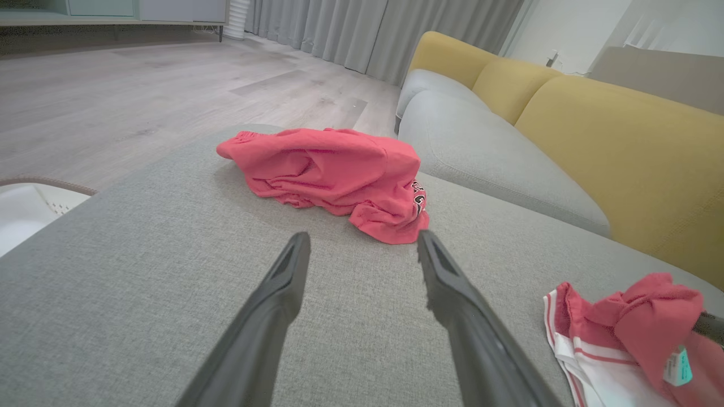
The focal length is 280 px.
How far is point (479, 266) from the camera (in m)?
0.294
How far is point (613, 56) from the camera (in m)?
1.420
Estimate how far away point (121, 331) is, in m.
0.162
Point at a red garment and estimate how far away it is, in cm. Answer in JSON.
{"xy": [337, 170], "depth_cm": 27.2}
